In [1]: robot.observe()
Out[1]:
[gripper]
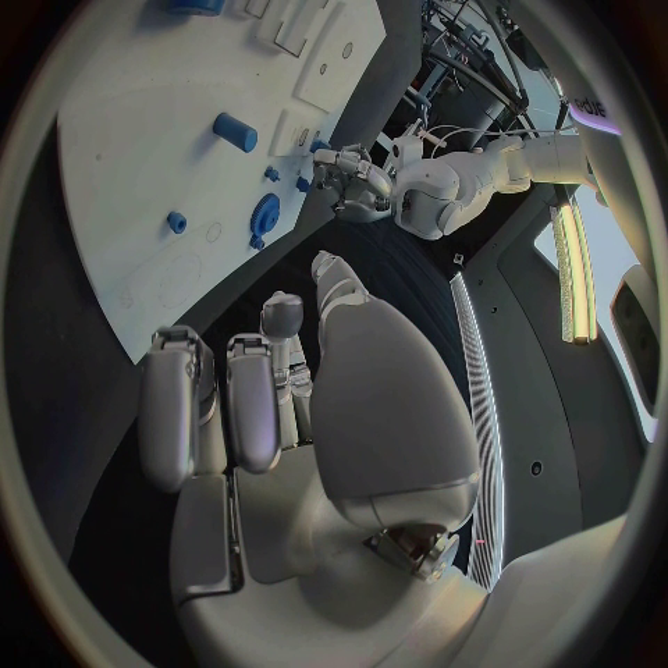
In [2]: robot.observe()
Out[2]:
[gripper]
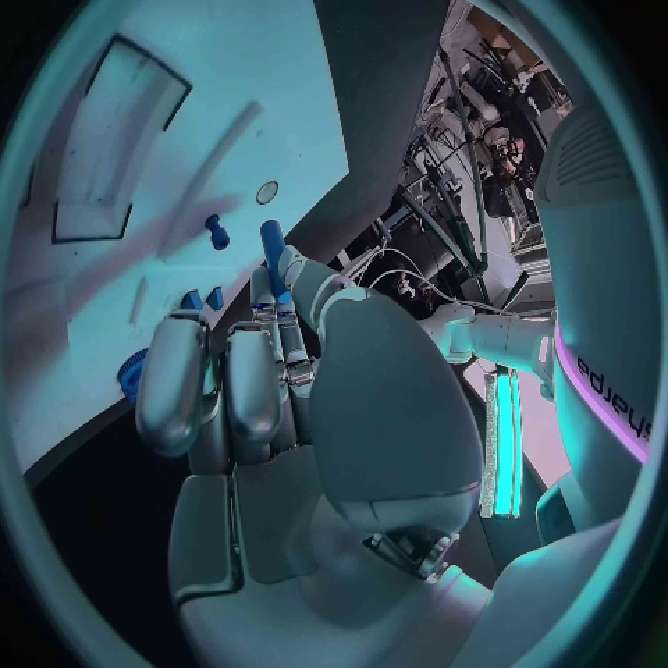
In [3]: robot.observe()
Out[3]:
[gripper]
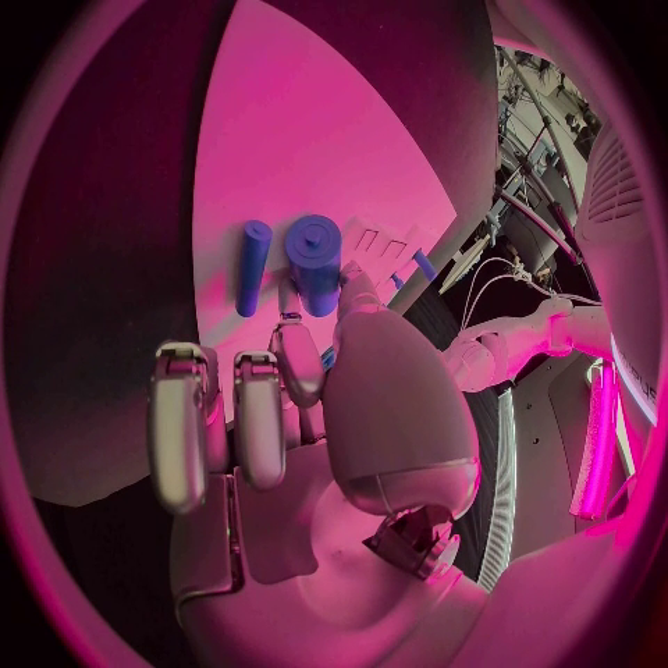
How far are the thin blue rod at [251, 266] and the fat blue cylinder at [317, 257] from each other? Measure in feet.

Around 0.1 ft.

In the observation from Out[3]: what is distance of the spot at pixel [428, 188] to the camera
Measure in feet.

Estimated at 0.5 ft.

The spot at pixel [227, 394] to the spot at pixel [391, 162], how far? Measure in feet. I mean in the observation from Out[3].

Around 0.8 ft, point to point.

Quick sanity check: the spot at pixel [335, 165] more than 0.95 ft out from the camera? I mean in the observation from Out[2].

No

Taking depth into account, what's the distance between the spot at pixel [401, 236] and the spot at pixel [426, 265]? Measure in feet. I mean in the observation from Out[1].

Straight line: 1.7 ft.

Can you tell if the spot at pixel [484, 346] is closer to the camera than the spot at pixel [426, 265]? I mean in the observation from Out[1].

Yes

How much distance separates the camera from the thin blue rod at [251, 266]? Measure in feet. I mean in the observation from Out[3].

About 0.3 ft.

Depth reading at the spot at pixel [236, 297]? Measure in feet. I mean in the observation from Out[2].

Around 1.0 ft.

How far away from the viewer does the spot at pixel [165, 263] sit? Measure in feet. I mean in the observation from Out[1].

The camera is 0.5 ft from the spot at pixel [165, 263].

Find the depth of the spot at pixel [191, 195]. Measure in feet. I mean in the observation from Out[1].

It's 0.4 ft away.

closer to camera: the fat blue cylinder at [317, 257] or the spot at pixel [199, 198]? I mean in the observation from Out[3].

The spot at pixel [199, 198].

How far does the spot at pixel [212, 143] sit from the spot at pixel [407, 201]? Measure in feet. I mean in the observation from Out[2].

roughly 1.9 ft

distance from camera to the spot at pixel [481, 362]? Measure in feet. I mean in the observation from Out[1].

Roughly 5.8 ft.

